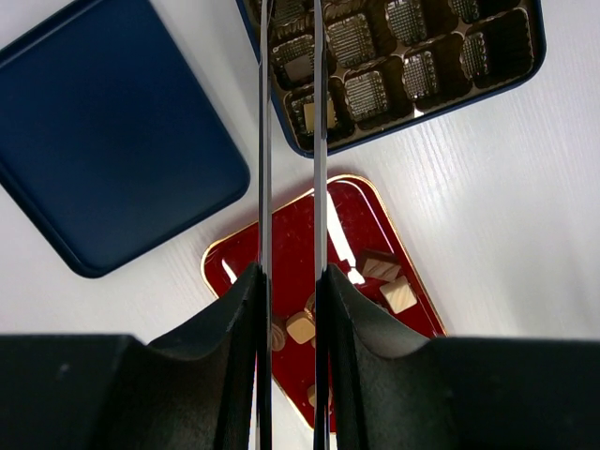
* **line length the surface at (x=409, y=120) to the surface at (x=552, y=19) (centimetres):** 16
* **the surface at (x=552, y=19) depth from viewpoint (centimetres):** 29
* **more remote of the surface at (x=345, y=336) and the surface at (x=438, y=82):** surface at (x=438, y=82)
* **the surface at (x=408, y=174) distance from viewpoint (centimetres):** 32
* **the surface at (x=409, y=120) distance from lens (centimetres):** 26
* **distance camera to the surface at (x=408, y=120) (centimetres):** 26
